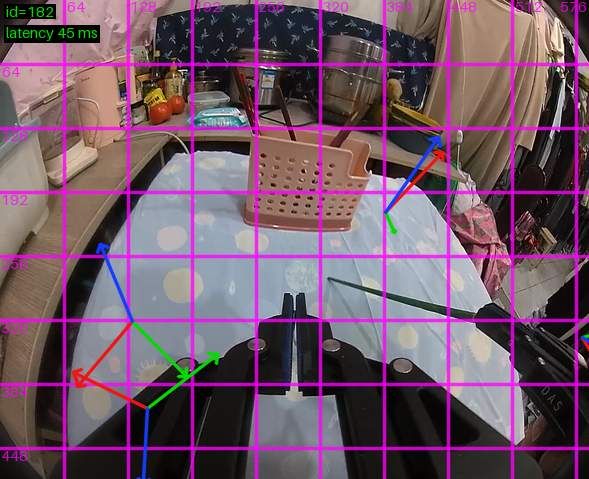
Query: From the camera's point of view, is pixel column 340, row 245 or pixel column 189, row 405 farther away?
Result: pixel column 340, row 245
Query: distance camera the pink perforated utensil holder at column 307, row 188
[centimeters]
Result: 32.2
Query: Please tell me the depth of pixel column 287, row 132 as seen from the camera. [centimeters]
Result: 31.8
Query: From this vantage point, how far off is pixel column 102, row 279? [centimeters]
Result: 23.5
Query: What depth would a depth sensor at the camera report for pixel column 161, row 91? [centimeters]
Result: 73.5
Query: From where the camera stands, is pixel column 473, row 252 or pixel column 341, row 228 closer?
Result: pixel column 341, row 228
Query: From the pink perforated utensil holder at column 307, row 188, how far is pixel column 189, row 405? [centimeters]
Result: 30.3
